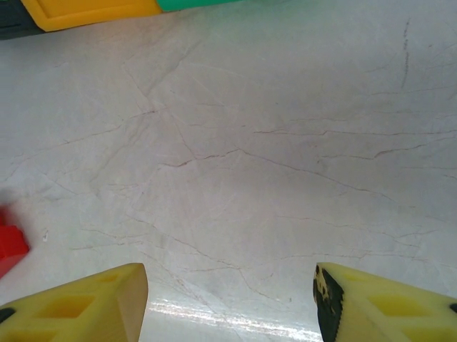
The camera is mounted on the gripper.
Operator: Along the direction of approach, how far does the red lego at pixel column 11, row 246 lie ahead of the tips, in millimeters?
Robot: 129mm along the approach axis.
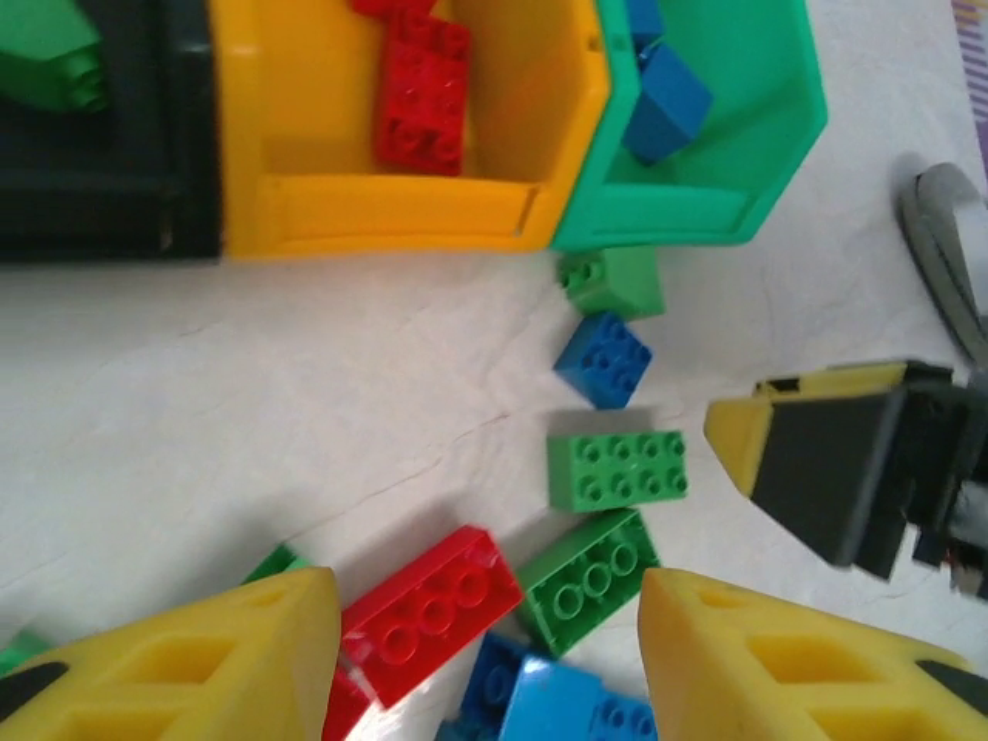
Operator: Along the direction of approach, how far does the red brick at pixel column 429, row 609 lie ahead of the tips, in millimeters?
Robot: 91mm along the approach axis.
